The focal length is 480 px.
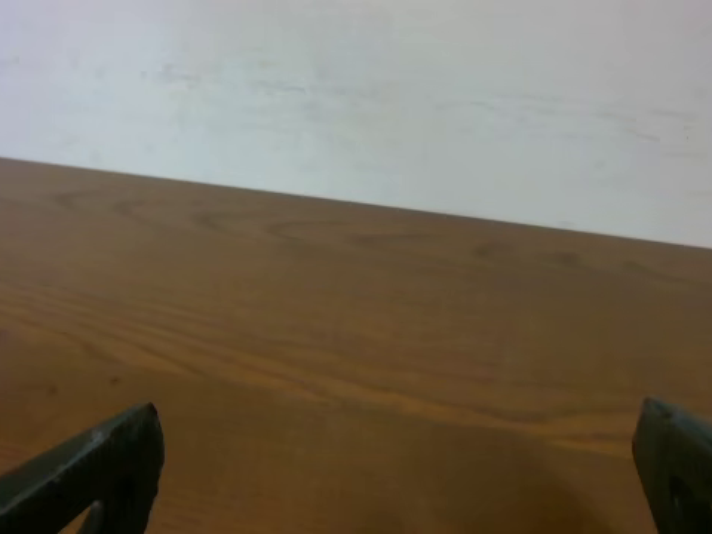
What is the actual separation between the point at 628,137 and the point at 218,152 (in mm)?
500

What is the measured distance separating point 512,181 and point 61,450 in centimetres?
54.9

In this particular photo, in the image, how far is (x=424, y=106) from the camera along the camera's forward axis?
546mm

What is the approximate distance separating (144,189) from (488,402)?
522mm

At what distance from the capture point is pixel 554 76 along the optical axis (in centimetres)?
49.6

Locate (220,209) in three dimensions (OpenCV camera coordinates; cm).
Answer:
(-16.3, -6.9, 59.6)

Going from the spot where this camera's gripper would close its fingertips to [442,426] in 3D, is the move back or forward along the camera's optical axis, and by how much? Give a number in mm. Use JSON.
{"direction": "forward", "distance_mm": 216}

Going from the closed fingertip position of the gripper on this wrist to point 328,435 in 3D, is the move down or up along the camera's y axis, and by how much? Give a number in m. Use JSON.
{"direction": "down", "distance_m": 0.071}

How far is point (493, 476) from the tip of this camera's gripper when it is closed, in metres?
0.217

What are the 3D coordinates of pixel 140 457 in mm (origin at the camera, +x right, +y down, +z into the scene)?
(-39, 35, 92)

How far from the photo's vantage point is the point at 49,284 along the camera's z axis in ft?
1.468

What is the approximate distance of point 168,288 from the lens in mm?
446

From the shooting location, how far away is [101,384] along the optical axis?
0.341 meters

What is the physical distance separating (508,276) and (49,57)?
0.644 metres

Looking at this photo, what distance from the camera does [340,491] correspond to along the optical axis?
27.1 cm

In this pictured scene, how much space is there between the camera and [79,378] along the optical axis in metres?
0.347

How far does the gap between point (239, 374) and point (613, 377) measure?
0.911ft

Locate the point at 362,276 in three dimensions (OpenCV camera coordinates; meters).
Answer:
(0.007, 0.009, 0.469)

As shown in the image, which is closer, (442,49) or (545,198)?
(442,49)

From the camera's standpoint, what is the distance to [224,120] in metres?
0.625

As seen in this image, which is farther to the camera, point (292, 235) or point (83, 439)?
point (292, 235)

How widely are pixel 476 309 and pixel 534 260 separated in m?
0.122

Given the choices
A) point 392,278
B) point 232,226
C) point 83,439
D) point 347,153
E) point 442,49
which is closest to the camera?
point 83,439

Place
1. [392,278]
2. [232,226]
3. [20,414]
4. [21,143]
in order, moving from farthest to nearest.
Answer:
[21,143], [232,226], [392,278], [20,414]

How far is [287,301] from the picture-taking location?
1.409 feet

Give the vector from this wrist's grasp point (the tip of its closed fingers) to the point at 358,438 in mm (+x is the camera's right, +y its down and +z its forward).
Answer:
(-6, 73, 208)

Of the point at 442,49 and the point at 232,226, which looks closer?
the point at 442,49
